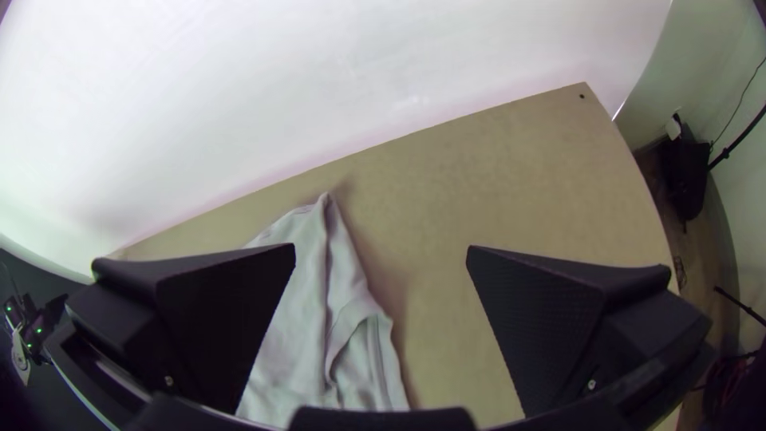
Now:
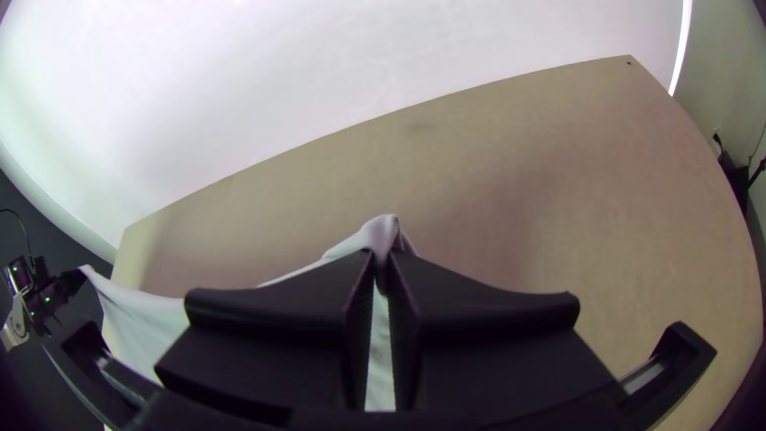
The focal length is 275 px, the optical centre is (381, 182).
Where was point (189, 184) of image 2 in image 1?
[149, 227]
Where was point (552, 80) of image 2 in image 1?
[489, 127]
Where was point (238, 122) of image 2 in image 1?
[178, 181]
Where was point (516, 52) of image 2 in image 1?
[452, 89]
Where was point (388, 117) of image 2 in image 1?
[317, 173]
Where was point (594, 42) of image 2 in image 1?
[545, 66]
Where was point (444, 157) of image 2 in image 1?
[370, 229]
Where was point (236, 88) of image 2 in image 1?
[168, 157]
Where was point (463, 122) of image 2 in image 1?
[389, 186]
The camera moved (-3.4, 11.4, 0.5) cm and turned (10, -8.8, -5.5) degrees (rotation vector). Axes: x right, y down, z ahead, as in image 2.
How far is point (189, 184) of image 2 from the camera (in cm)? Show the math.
Same point in image 1: (149, 227)
Lens distortion: too large to triangulate
Estimated depth ≈ 42.4 cm
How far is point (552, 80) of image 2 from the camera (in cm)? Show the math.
Same point in image 1: (489, 127)
Lens distortion: too large to triangulate
Estimated depth ≈ 24.5 cm
